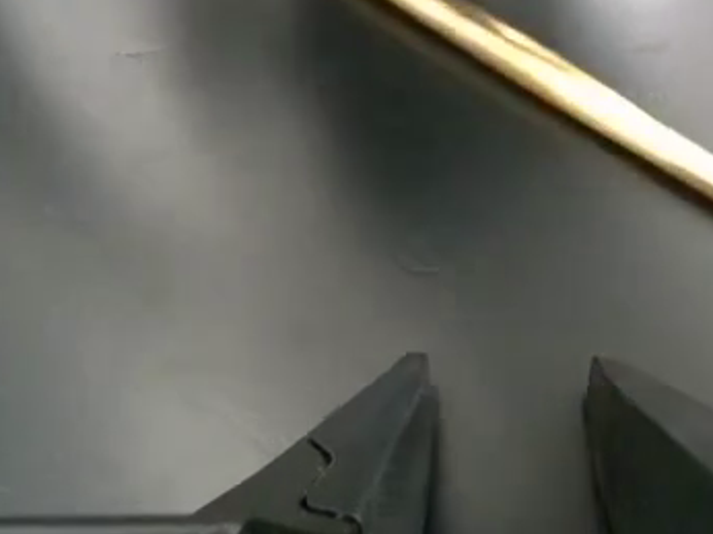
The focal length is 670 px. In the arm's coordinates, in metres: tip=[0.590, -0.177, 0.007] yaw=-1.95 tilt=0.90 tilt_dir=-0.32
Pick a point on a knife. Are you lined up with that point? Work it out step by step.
Knife: at (709, 180)
Spot straight below the gripper: (507, 384)
Error right in the image ≈ 0.039 m
Error up in the image ≈ 0.035 m
Image right, in the arm's axes = (cos(yaw), sin(yaw)) = (cos(-1.95), sin(-1.95)) = (-0.370, -0.929)
Image up, in the arm's axes = (-sin(yaw), cos(yaw)) = (0.929, -0.370)
Move = error right × image right + error up × image up = 0.039 × (-0.370, -0.929) + 0.035 × (0.929, -0.370) = (0.018, -0.049) m
Goal = tip + move = (0.590, -0.177) + (0.018, -0.049) = (0.608, -0.226) m
Length of the move = √(0.018² + (-0.049)²) = 0.052 m
Lined up (within 0.02 m)? 0.052 ≥ 0.02, so no
